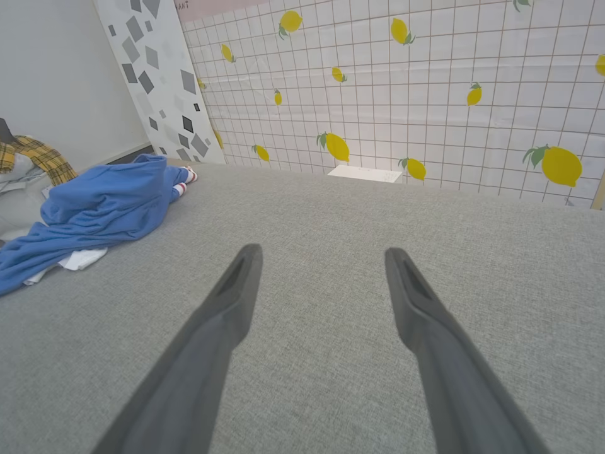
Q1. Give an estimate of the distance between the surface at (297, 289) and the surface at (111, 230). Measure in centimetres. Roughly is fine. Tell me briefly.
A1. Best guess: 23 cm.

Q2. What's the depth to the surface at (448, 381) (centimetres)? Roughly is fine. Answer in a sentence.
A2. I'd say 6 cm.

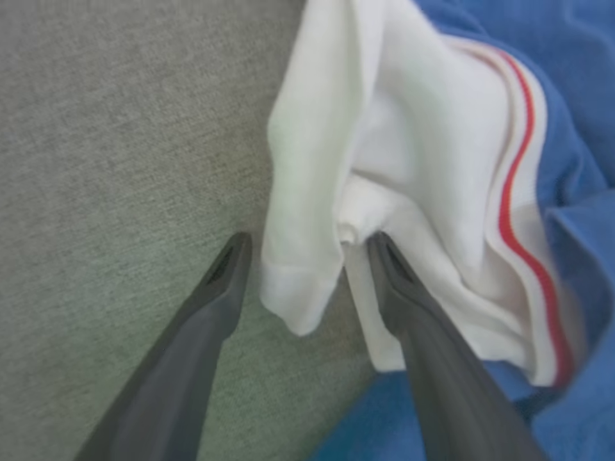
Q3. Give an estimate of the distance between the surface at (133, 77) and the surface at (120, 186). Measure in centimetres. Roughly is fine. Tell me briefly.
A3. Best guess: 3 cm.

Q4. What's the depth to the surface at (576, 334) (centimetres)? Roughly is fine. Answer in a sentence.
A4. I'd say 9 cm.

